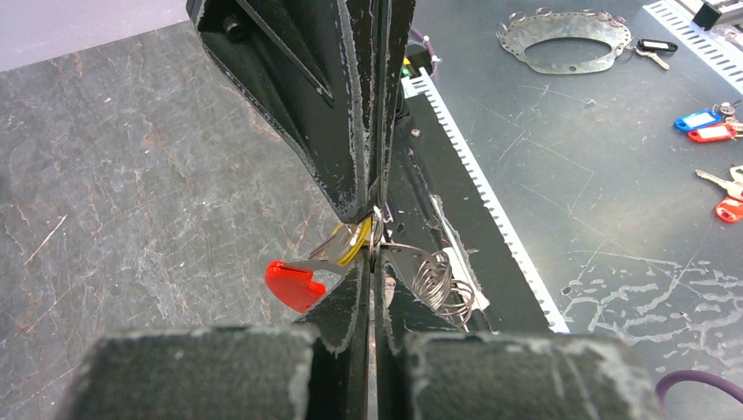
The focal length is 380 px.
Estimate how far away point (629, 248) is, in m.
0.38
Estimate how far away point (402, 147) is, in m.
0.47
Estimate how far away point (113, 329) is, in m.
0.39
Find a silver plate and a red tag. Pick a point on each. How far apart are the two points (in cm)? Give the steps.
Silver plate: pixel (530, 31), depth ≈ 54.1 cm
Red tag: pixel (720, 131), depth ≈ 42.7 cm
Difference across the image ≈ 24.0 cm
Depth difference = 54.1 - 42.7 = 11.4 cm
Distance = √(difference across the image² + depth difference²) = √(24.0² + 11.4²) = 26.6 cm
